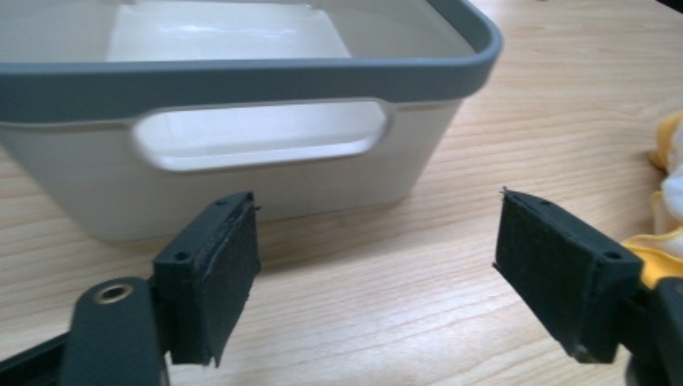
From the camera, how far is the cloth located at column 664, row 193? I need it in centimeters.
Depth: 18.4 centimeters.

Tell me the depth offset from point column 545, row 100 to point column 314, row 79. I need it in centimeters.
Looks like -18.2 centimeters.

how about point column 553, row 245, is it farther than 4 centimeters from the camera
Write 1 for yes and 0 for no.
1

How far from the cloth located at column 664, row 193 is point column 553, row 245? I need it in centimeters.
Best guess: 16.3 centimeters.

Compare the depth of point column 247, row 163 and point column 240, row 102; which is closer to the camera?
That's point column 240, row 102.

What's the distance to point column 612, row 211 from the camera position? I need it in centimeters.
About 21.7 centimeters.

